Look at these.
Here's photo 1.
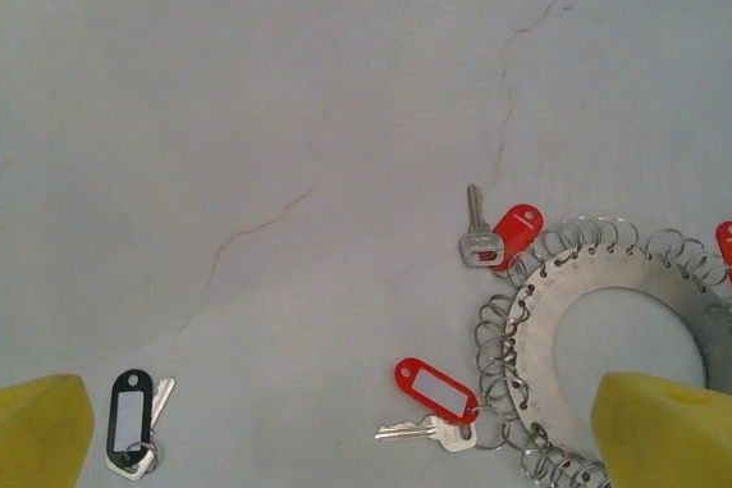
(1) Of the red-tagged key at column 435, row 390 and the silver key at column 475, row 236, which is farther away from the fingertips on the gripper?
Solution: The silver key
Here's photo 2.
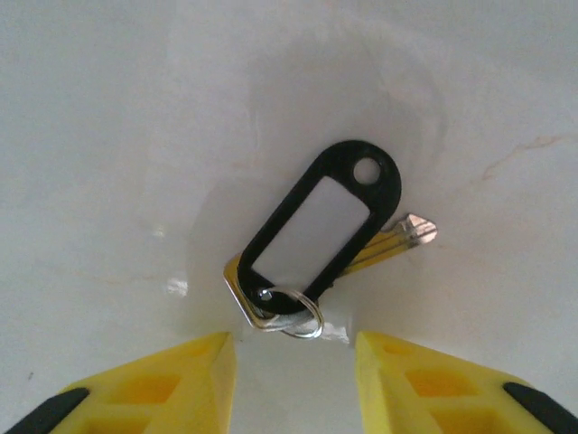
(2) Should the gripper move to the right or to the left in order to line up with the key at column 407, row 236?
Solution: Right
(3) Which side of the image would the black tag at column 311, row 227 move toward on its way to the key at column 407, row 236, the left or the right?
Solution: Right
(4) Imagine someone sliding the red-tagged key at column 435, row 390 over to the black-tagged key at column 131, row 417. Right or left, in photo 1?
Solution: Left
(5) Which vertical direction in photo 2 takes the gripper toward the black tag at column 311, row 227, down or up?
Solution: Up
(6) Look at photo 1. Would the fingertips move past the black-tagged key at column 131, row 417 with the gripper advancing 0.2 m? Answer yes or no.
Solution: Yes
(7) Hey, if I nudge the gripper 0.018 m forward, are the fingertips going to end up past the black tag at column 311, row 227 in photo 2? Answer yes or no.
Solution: Yes
